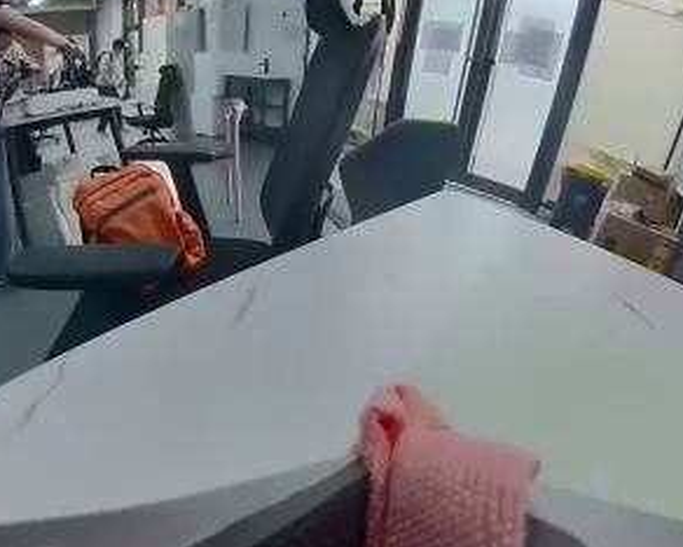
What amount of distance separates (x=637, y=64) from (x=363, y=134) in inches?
102.83

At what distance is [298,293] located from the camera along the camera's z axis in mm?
313

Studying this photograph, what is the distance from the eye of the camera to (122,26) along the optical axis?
17.243 feet

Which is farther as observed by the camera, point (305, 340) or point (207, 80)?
point (207, 80)

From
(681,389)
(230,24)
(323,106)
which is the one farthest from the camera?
(230,24)

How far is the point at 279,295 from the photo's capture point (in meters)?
0.307

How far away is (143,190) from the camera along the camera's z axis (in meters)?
0.787

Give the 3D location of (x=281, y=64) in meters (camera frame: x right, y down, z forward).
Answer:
(-0.720, -2.362, 3.708)

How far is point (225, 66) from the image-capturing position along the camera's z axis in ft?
12.727

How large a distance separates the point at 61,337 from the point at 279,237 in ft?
1.638

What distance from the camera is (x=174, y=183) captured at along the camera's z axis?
935mm

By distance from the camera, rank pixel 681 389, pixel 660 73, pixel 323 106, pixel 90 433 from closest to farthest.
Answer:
pixel 90 433 → pixel 681 389 → pixel 323 106 → pixel 660 73

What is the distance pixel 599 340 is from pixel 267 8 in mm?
4648

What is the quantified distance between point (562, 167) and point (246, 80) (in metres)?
3.499

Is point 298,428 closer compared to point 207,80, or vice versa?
point 298,428

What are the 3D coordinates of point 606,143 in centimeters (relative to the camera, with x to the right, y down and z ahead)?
(215.0, -110.2, 233.4)

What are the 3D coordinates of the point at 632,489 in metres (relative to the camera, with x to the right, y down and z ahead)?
(0.180, 0.138, 0.156)

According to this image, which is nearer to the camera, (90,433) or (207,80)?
(90,433)

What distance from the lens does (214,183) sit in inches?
115.46

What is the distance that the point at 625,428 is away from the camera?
7.71 inches

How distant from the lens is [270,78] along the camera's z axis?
3716 millimetres

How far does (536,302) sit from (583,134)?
9.911 feet

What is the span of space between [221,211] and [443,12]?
2628mm
